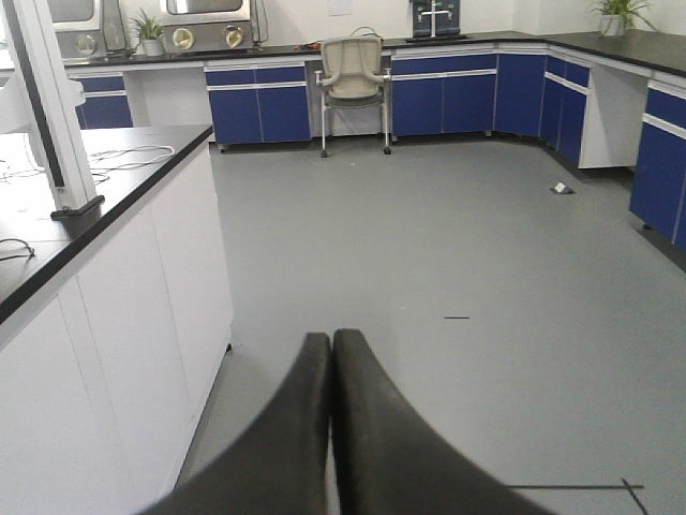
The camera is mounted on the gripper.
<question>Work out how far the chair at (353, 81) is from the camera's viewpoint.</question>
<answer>about 3.824 meters</answer>
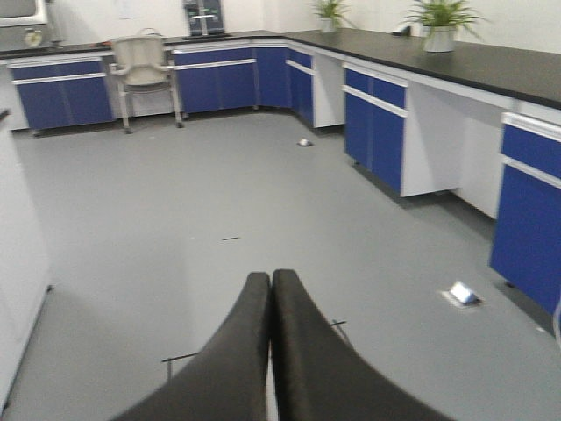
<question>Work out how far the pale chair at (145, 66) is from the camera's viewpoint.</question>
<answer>about 3.821 meters</answer>
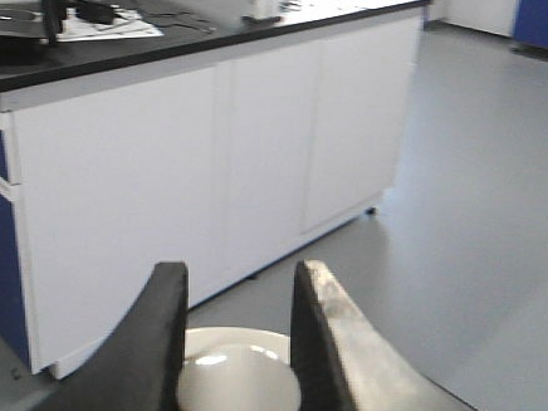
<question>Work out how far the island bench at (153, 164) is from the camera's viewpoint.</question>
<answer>about 1.362 meters</answer>
